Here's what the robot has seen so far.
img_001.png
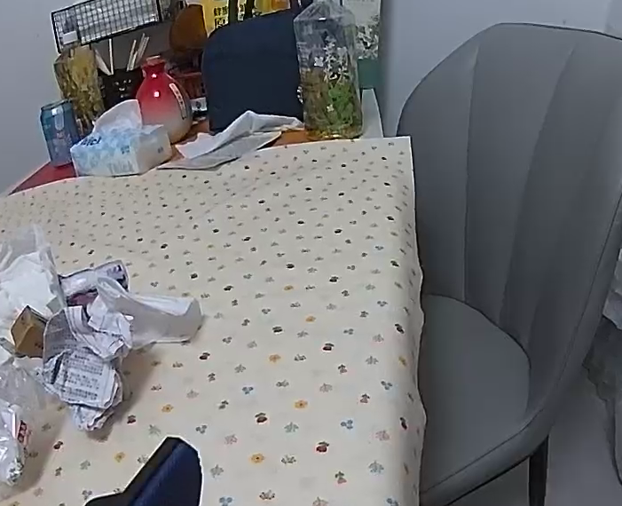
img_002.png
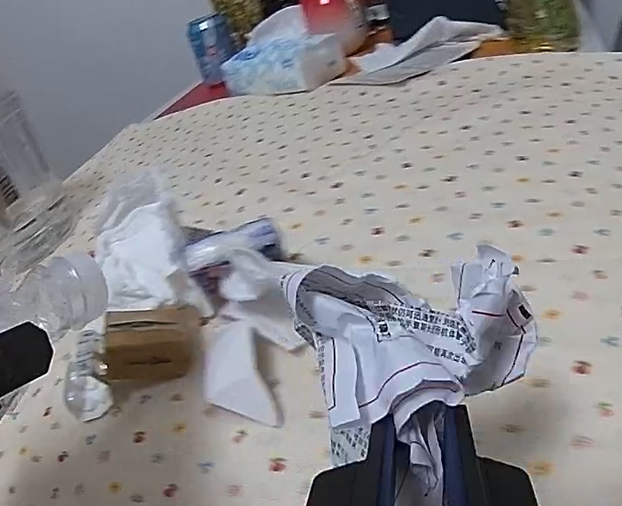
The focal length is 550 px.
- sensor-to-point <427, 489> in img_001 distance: 58.3 cm
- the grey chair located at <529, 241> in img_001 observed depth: 73.6 cm
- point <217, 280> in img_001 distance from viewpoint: 47.1 cm
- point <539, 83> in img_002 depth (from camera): 47.9 cm
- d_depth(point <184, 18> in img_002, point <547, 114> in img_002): 75.0 cm
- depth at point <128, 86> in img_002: 136.1 cm
